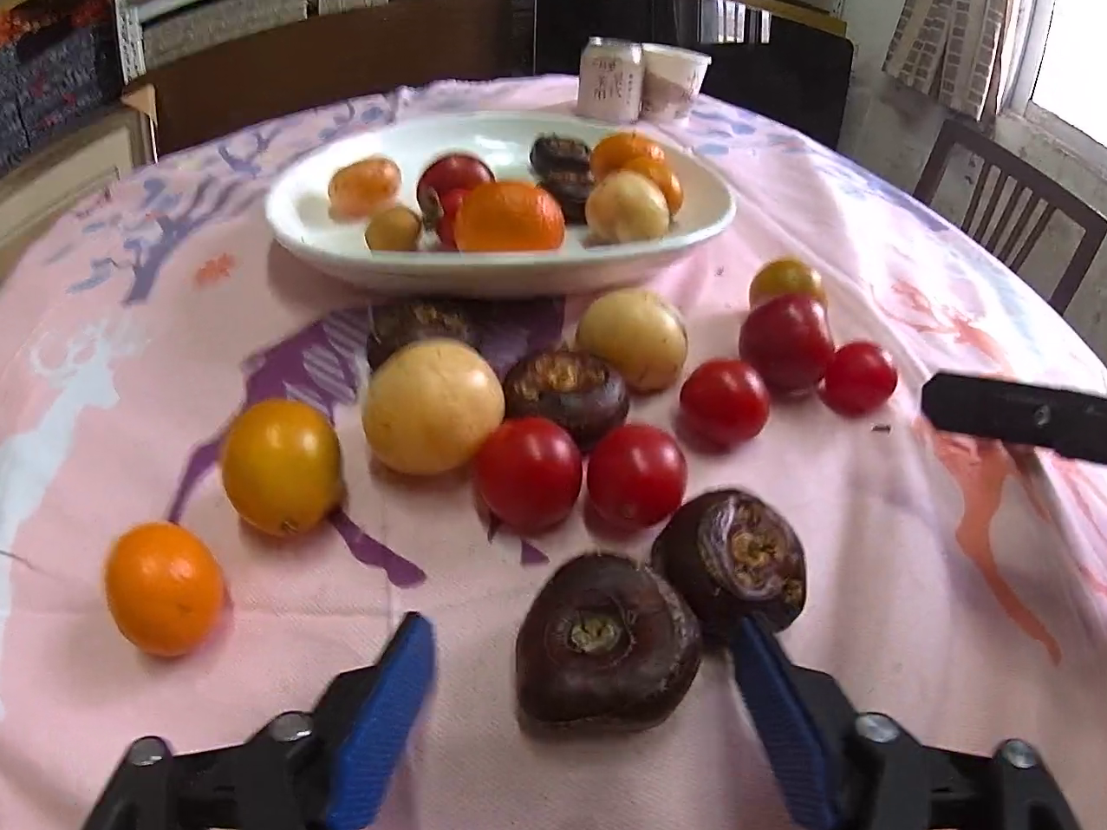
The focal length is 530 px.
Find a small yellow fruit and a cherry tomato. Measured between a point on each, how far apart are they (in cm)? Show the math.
Small yellow fruit: pixel (433, 403), depth ≈ 14.0 cm
Cherry tomato: pixel (529, 470), depth ≈ 14.0 cm
Gap in the image plane ≈ 3.2 cm
Depth gap = 14.0 − 14.0 = 0.0 cm
Distance = √(gap in the image plane² + depth gap²) = √(3.2² + 0.0²) = 3.2 cm
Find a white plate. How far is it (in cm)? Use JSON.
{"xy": [500, 138], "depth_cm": 33.0}
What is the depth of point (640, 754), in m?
0.115
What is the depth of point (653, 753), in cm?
11.5
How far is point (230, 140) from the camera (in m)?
0.413
